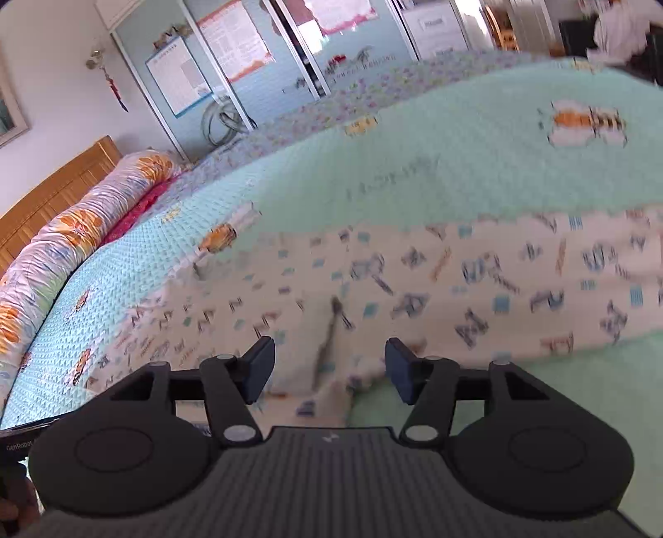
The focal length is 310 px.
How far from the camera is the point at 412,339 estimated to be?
18.0cm

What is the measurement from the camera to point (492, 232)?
0.712 ft

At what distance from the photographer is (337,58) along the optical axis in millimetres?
1829

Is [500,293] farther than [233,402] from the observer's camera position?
Yes

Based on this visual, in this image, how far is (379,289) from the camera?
225 millimetres

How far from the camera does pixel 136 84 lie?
1896mm

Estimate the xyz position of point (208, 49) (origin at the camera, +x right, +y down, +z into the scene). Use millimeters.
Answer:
(-966, -1705, 1786)

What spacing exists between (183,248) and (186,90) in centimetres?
226.5

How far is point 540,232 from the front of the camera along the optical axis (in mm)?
193

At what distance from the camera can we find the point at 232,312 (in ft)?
0.914

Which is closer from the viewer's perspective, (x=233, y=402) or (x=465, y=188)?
(x=233, y=402)

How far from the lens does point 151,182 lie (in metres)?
1.303

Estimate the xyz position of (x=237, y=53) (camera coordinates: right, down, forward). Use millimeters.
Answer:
(-725, -1644, 1831)

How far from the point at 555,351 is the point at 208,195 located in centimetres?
77.3

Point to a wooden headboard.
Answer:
[54,186]

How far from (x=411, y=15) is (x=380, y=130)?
186.9 centimetres

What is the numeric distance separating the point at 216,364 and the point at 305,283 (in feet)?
0.569

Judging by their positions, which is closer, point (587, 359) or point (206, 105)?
point (587, 359)
